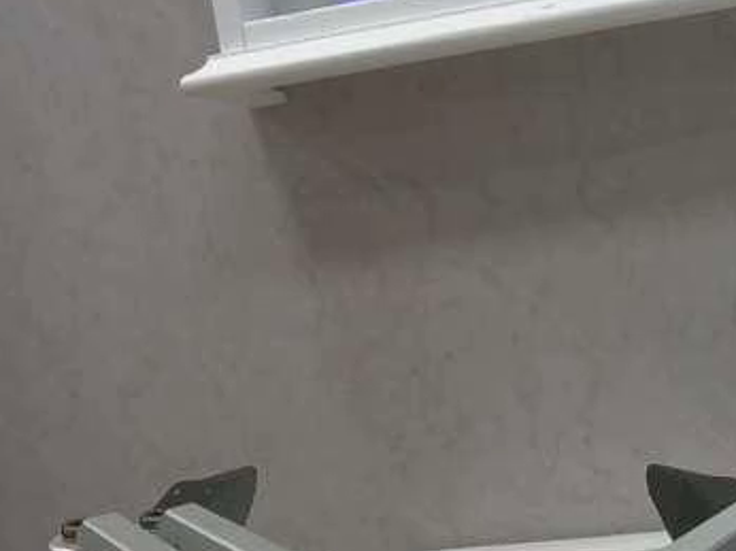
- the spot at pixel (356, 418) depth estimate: 65.8cm
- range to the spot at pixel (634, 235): 60.0cm
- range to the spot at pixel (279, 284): 65.6cm
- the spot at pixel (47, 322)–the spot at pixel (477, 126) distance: 38.5cm
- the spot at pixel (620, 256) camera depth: 60.4cm
